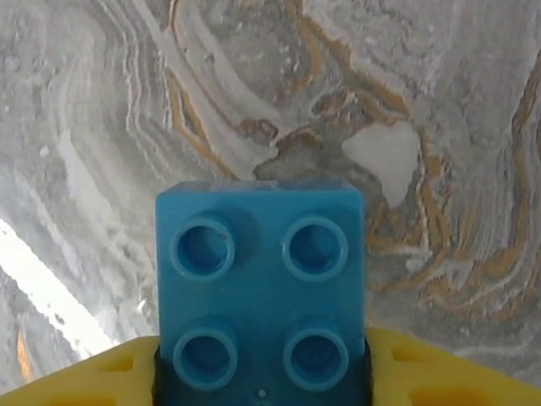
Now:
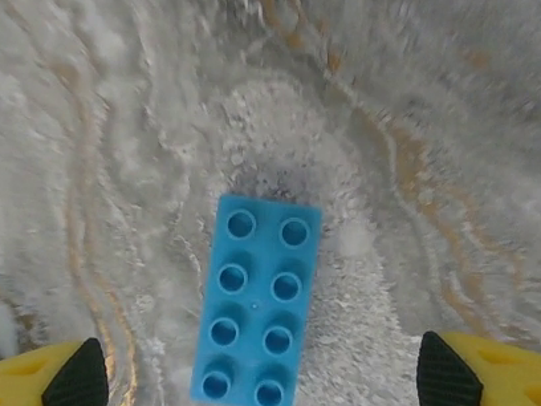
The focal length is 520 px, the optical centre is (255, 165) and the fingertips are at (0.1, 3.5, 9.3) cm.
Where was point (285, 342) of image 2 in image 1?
out of view
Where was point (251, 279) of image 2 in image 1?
out of view
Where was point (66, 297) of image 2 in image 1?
[494, 156]
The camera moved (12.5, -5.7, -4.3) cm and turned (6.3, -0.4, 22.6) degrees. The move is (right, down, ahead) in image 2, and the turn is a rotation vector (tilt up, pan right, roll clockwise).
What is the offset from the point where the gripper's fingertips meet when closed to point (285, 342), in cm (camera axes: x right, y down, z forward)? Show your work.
Same point in image 1: out of view, so can't triangulate
Depth: about 15.5 cm
Right of the camera = (x - centre x) * depth / focal length = (285 - 255) * 15.5 / 520 = 0.9 cm
Down from the camera = (y - centre y) * depth / focal length = (342 - 165) * 15.5 / 520 = 5.3 cm
Offset = (right, down, depth) - fingertips = (0.9, 5.3, 15.5) - (0.1, 3.5, 9.3) = (0.8, 1.8, 6.2) cm
Is that point where the fingertips would close? no
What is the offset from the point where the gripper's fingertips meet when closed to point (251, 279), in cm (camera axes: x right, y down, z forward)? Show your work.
Same point in image 1: out of view, so can't triangulate
Depth: about 15.6 cm
Right of the camera = (x - centre x) * depth / focal length = (251 - 255) * 15.6 / 520 = -0.1 cm
Down from the camera = (y - centre y) * depth / focal length = (279 - 165) * 15.6 / 520 = 3.4 cm
Offset = (right, down, depth) - fingertips = (-0.1, 3.4, 15.6) - (0.1, 3.5, 9.3) = (-0.2, -0.1, 6.3) cm
Is that point where the fingertips would close? no
